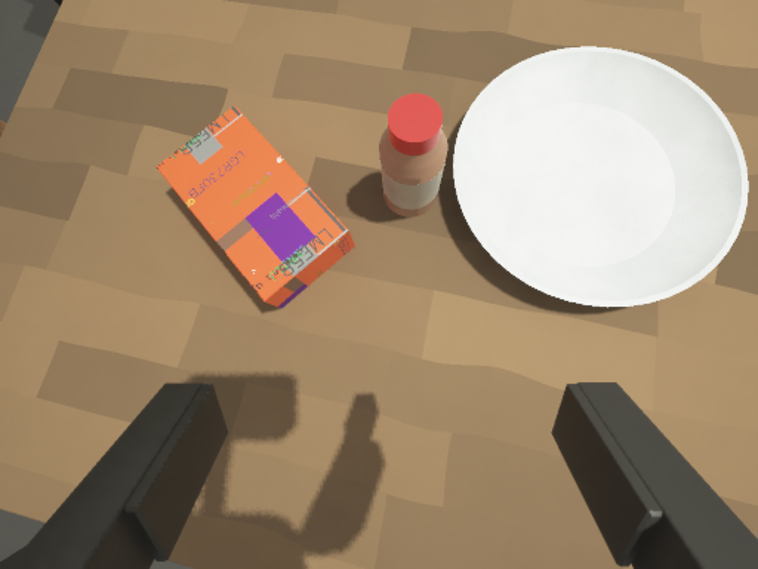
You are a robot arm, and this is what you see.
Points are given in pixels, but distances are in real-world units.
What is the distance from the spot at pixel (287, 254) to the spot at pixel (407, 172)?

9 cm

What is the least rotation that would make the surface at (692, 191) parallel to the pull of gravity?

59 deg

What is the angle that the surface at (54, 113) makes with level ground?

0 deg

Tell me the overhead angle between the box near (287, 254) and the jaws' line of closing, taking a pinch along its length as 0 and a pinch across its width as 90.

49 deg

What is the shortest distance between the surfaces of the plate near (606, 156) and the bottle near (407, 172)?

1 cm

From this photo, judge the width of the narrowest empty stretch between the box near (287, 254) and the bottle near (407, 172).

4 cm

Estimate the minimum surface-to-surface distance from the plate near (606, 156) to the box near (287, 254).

8 cm

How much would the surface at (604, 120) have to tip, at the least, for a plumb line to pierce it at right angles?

0 deg

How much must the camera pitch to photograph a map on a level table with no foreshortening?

12 deg

